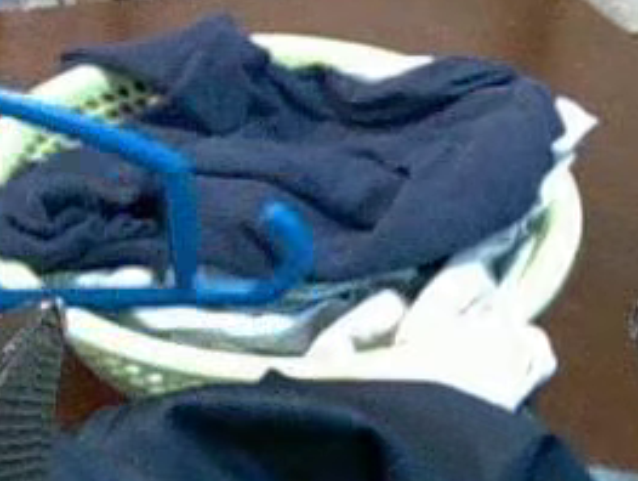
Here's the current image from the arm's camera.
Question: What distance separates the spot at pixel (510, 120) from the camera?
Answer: 489 millimeters

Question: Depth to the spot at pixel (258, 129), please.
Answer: 594 millimeters

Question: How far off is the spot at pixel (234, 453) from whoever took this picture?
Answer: 253 millimeters

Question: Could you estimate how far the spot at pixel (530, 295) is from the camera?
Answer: 425 millimeters

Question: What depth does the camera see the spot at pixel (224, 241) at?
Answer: 462 millimeters

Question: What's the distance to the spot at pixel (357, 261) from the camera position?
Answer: 444 millimeters

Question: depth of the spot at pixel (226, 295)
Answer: 416 millimeters

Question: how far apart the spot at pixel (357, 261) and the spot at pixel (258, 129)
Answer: 176 millimeters

